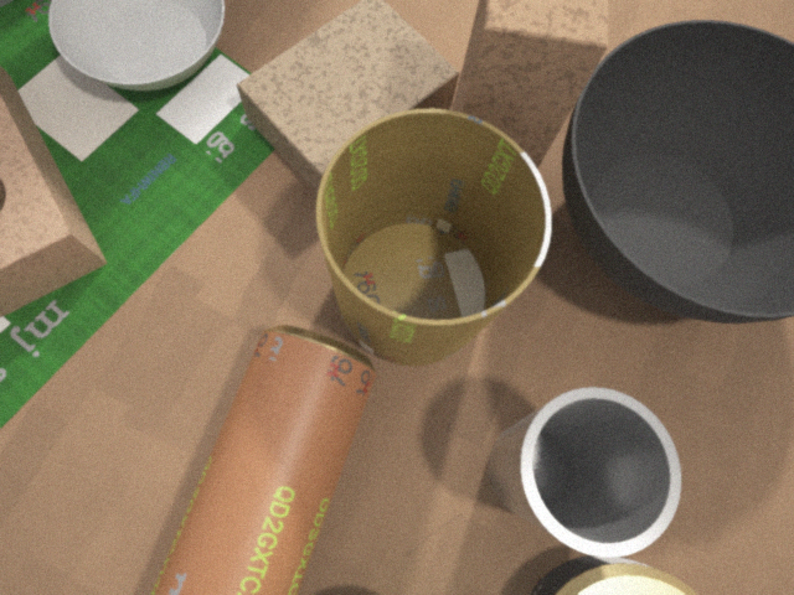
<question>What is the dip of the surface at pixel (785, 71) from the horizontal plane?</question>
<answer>81°.</answer>
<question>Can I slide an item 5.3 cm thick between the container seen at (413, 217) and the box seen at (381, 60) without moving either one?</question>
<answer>No.</answer>
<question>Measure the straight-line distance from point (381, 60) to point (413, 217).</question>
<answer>8.3 cm.</answer>
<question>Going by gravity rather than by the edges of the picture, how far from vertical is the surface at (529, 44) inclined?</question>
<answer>0°.</answer>
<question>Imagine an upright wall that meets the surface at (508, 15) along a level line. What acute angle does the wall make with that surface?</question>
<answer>90°.</answer>
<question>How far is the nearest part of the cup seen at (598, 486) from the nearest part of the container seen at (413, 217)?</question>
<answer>3.5 cm.</answer>
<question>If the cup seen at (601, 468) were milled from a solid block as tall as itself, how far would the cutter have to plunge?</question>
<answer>8.1 cm.</answer>
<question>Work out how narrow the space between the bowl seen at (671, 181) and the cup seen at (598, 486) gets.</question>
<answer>5.1 cm.</answer>
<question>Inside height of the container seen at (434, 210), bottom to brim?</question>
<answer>9.3 cm.</answer>
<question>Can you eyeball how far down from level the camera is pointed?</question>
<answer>73°.</answer>
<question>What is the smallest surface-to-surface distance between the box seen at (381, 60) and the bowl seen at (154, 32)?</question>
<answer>2.3 cm.</answer>
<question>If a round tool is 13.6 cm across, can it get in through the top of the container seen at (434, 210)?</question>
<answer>No.</answer>
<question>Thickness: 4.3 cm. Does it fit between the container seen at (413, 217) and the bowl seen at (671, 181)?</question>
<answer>No.</answer>
